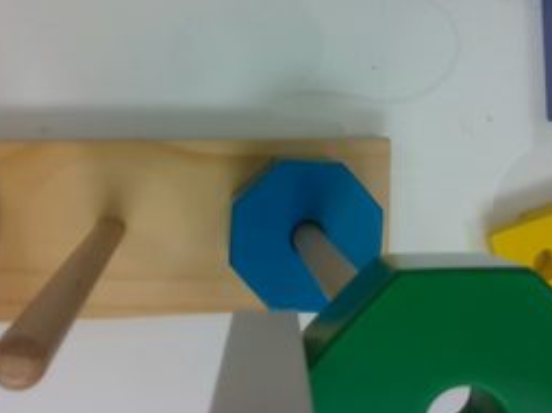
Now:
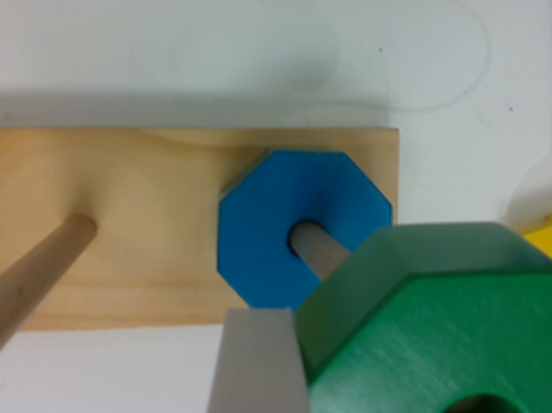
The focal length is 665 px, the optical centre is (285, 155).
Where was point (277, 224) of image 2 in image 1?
[283, 224]
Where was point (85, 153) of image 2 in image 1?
[114, 162]
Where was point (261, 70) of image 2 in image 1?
[268, 87]
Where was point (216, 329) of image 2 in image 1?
[227, 318]
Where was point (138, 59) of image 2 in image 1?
[159, 78]
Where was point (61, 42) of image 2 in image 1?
[91, 64]
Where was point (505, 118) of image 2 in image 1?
[485, 127]
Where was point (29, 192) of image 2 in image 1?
[65, 197]
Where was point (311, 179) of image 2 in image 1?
[314, 184]
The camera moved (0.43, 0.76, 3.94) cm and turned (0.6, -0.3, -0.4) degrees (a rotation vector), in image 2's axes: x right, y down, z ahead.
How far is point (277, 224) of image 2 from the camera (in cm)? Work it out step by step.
In image 1: (283, 224)
Lens distortion: small
Corrected for the turn = (283, 224) rotated by (-0.6, 0.3, 0.4) degrees = (286, 231)
Disparity in x = 286 − 277 = 9 px, too small to triangulate
Estimated depth ≈ 27.9 cm
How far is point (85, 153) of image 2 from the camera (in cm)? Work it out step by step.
In image 1: (114, 162)
Lens distortion: small
Corrected for the turn = (114, 162) rotated by (-0.6, 0.3, 0.4) degrees = (118, 168)
Disparity in x = 118 − 85 = 33 px
Pixels from centre = 118 − 285 = -167 px
Depth = (focal length × move right − pixels from centre × move ahead) / disparity = (665 × 0.43 − (-167) × 3.94) / 33 = (285.95 − (-657.98)) / 33 = 943.93 / 33 = 28.6 cm
